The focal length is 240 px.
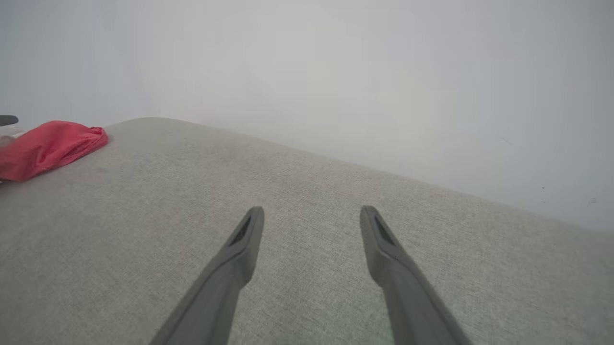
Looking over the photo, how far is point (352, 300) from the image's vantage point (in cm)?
16.6

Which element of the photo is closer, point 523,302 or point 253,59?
point 523,302

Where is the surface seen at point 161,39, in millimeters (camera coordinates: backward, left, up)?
(-596, 371, 344)

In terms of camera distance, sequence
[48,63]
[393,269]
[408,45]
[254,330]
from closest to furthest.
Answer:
[393,269]
[254,330]
[408,45]
[48,63]

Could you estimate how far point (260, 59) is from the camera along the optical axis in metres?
0.48

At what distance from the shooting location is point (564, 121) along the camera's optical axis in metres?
0.29

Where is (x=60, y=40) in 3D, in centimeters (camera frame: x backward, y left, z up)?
(-66.7, 73.7, 40.0)

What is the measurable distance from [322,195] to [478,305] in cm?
15.8

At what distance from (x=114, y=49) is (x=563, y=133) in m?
1.09

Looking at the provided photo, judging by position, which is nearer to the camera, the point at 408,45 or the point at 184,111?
the point at 408,45

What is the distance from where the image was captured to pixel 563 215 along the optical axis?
34.4cm

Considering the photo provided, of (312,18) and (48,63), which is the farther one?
(48,63)

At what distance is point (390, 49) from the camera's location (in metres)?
0.36

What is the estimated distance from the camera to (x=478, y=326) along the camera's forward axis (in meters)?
0.15

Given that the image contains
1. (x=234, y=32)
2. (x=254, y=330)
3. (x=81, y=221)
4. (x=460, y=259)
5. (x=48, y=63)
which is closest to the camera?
(x=254, y=330)

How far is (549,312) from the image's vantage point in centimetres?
15.6

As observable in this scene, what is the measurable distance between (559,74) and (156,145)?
0.56 m

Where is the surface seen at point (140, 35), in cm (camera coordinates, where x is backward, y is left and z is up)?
(-62.8, 44.9, 37.6)

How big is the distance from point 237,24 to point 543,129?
540 millimetres

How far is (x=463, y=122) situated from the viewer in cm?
35.3

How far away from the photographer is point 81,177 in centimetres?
30.3

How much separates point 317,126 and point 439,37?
0.25 m

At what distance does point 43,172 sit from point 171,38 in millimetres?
422
